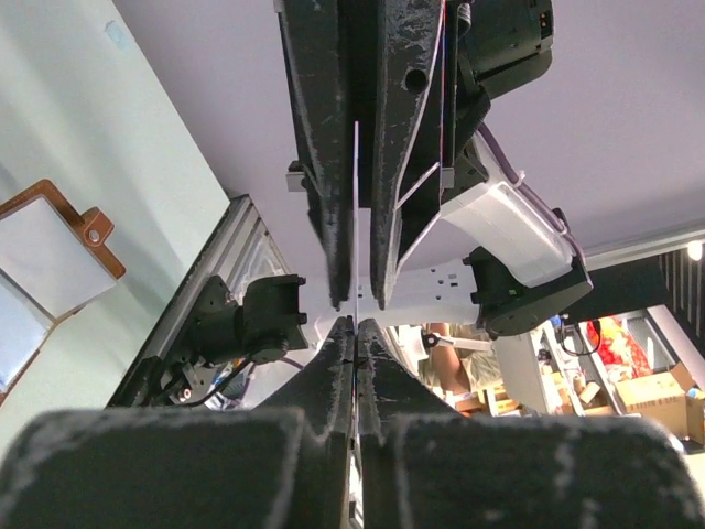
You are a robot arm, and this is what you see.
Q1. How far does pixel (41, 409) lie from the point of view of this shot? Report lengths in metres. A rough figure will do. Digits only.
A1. 0.38

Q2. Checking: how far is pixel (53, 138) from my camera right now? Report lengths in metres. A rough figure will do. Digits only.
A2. 0.46

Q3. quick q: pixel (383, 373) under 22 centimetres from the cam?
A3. yes

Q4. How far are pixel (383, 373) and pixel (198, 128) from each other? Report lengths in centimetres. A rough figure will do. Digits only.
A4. 74

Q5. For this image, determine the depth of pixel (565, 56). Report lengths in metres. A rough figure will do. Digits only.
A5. 0.63

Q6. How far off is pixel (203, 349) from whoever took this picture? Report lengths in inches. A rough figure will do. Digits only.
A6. 22

